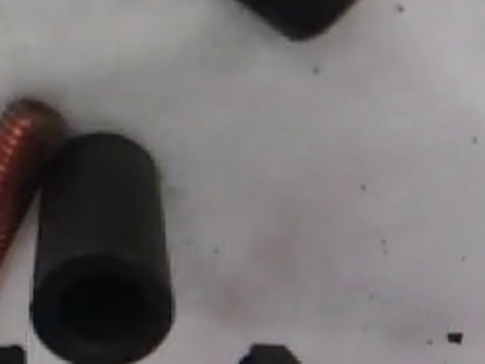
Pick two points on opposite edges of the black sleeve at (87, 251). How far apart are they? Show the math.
True span ≈ 1.7 cm
Edge pixels: (36, 251), (166, 251)
Apparent span = 166 − 36 = 130 px
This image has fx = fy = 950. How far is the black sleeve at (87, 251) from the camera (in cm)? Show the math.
Distance from the camera = focal length × true span / apparent span = 950 × 1.7 / 130 = 12.4 cm
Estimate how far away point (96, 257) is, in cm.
11.4
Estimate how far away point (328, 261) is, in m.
0.155
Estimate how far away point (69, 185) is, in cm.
13.0
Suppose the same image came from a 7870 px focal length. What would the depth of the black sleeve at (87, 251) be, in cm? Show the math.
Distance from the camera = focal length × true span / apparent span = 7870 × 1.7 / 130 = 102.9 cm
